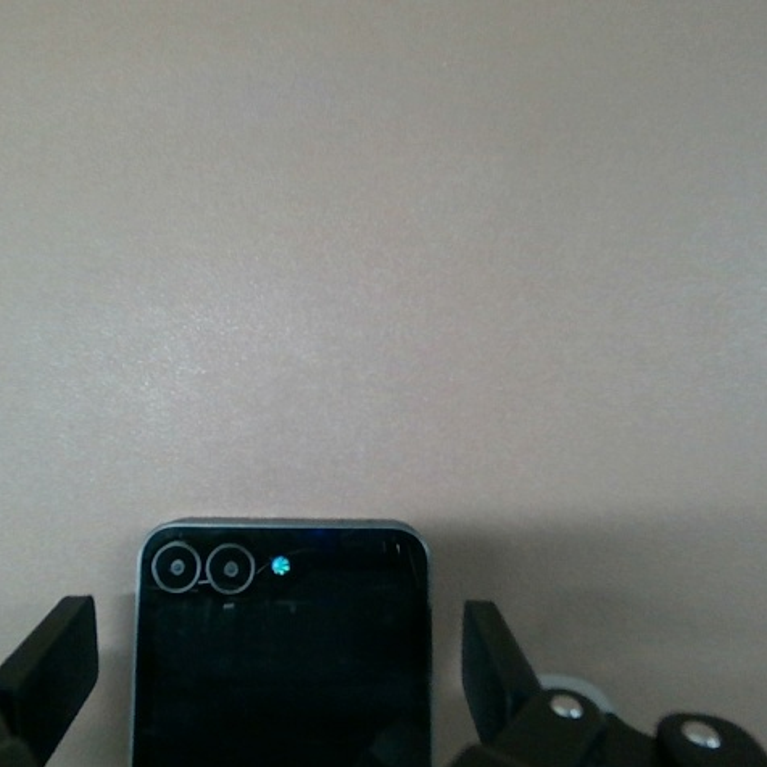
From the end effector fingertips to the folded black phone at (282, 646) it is 1 centimeter.
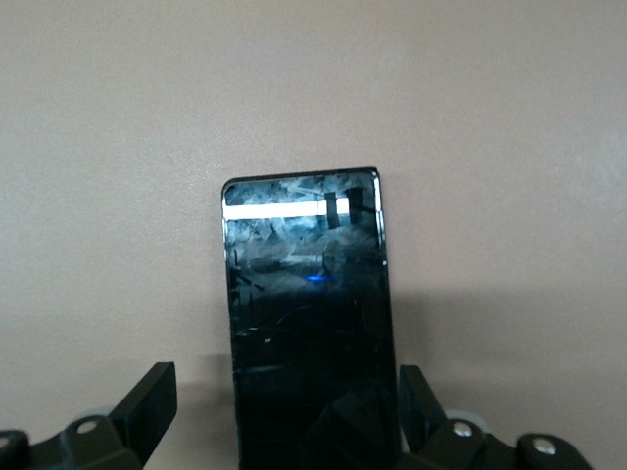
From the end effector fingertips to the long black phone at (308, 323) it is 2 centimeters.
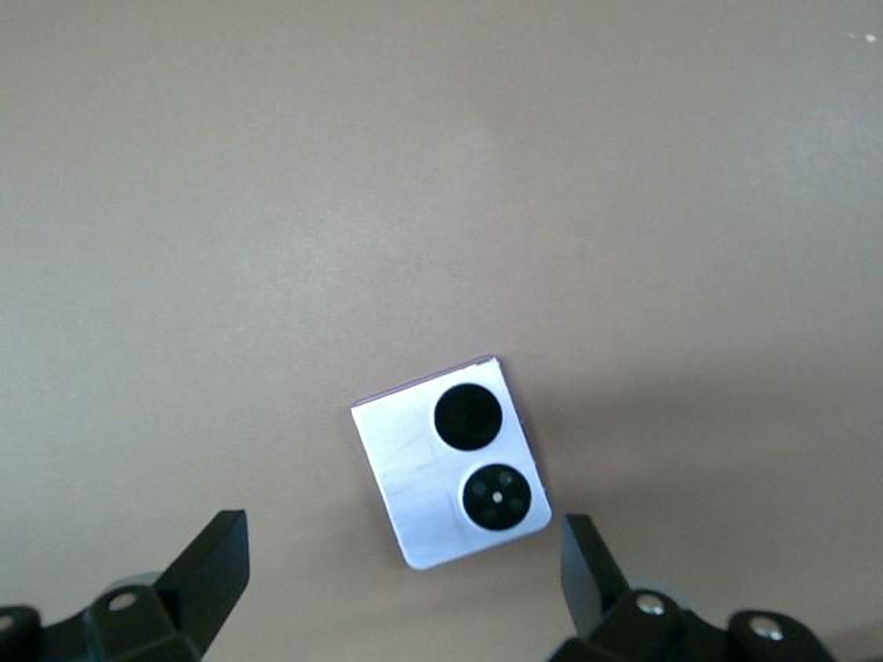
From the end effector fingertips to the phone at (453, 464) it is 9 centimeters.
